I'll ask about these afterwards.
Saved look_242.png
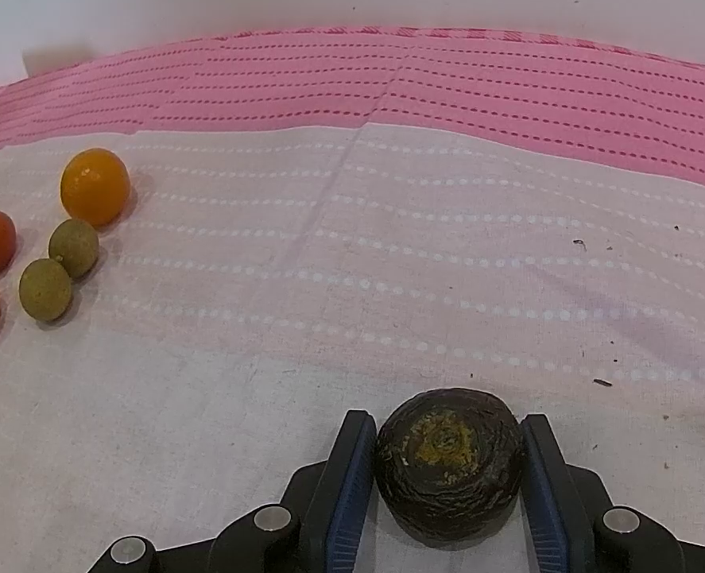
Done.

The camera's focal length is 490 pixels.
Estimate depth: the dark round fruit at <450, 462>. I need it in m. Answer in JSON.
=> {"result_m": 0.100}
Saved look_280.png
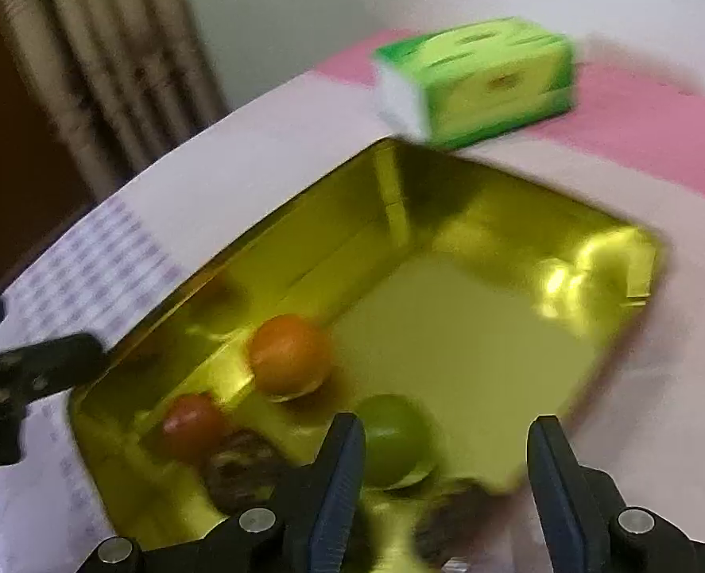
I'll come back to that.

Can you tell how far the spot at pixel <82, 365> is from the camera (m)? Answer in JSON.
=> {"result_m": 0.159}
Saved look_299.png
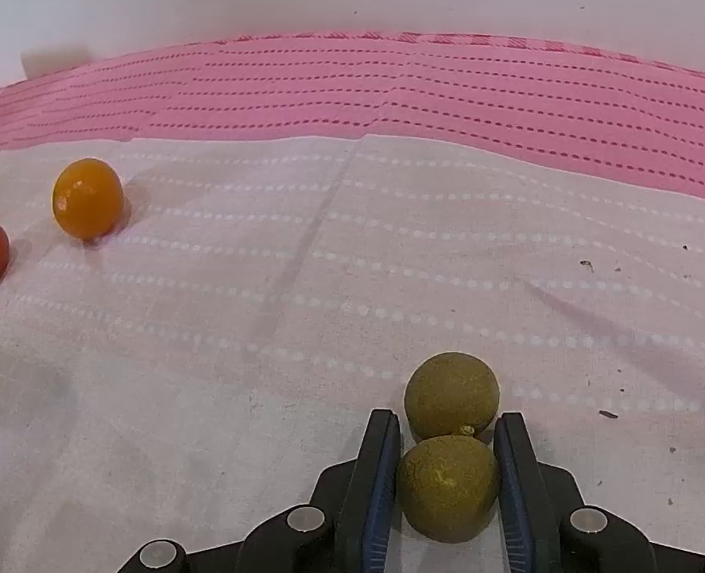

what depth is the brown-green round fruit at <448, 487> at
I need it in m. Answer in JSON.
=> {"result_m": 0.098}
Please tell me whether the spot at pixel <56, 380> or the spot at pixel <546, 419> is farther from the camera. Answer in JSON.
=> {"result": "spot at pixel <56, 380>"}
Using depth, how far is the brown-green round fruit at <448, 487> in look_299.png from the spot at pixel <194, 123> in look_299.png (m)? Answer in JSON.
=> {"result_m": 0.241}
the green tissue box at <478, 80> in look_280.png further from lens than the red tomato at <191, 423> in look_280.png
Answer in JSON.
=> {"result": true}
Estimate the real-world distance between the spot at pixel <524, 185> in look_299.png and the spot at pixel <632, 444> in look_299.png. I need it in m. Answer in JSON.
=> {"result_m": 0.116}
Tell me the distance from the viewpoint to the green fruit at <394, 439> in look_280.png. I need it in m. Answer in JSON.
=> {"result_m": 0.167}
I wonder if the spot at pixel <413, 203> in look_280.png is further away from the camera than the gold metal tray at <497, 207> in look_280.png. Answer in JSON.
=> {"result": true}
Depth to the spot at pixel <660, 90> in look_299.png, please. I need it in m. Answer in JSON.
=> {"result_m": 0.239}
